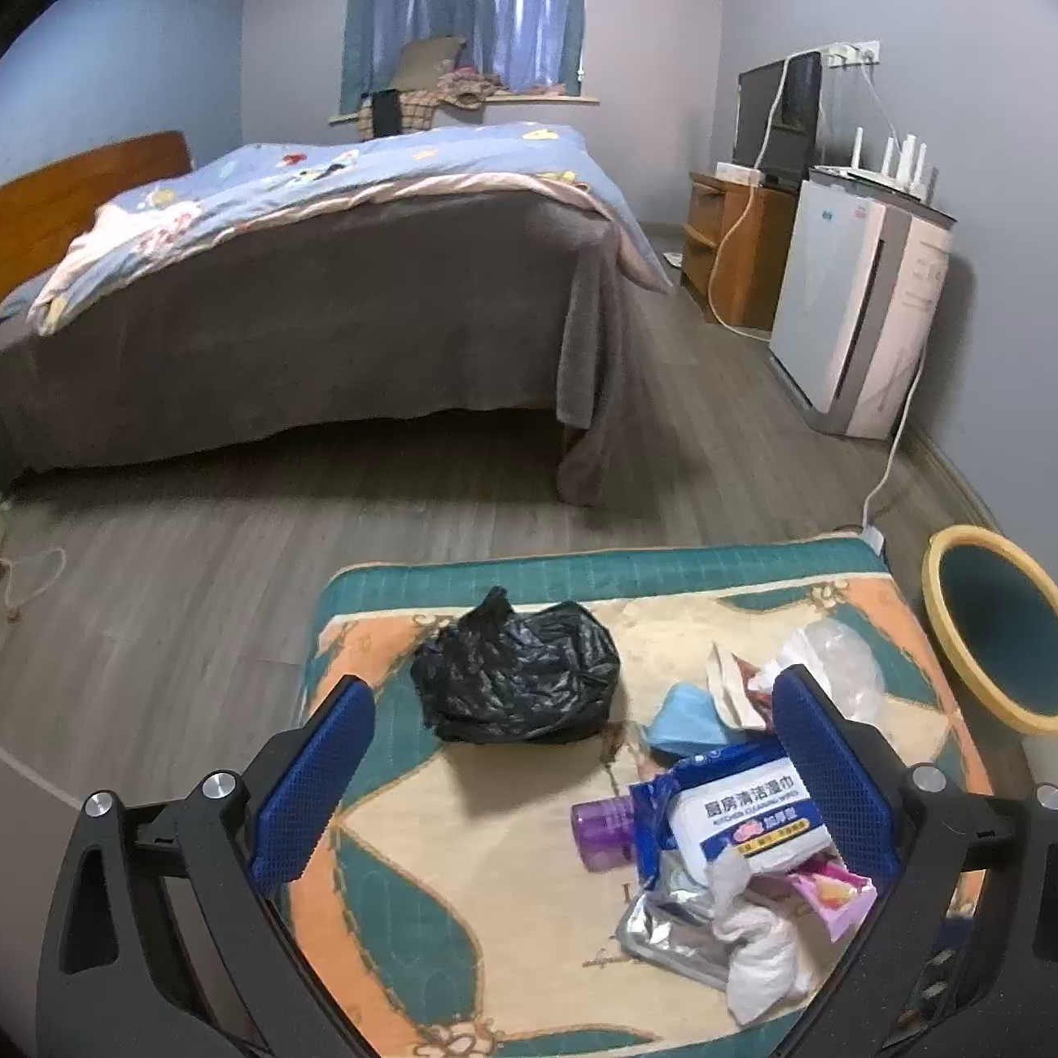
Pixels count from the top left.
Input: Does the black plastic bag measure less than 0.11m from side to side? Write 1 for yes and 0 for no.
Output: 0
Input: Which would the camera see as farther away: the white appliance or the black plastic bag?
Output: white appliance
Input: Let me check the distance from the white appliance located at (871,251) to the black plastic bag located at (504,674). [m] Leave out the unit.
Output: 1.030
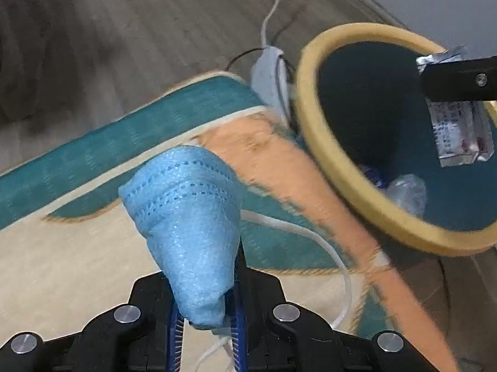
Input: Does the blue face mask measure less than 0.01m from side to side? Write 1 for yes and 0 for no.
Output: 0
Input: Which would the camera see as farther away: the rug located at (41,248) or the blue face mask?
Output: rug
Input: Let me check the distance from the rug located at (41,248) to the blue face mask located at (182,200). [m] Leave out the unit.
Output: 0.188
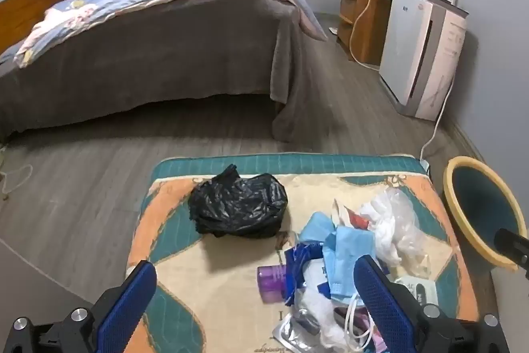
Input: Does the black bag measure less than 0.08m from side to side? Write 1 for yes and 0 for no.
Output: 0
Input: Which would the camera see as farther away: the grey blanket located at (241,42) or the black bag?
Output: grey blanket
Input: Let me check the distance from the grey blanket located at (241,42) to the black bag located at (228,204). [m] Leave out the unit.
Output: 0.557
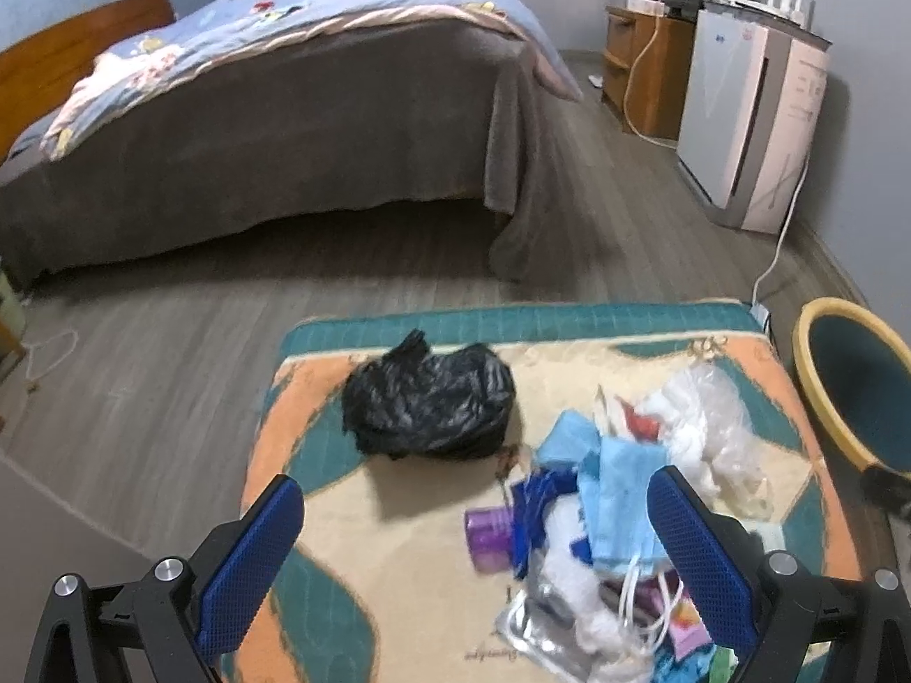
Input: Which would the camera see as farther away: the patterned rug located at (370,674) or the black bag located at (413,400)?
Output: black bag
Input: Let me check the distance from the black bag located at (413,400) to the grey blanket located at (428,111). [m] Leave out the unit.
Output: 0.553
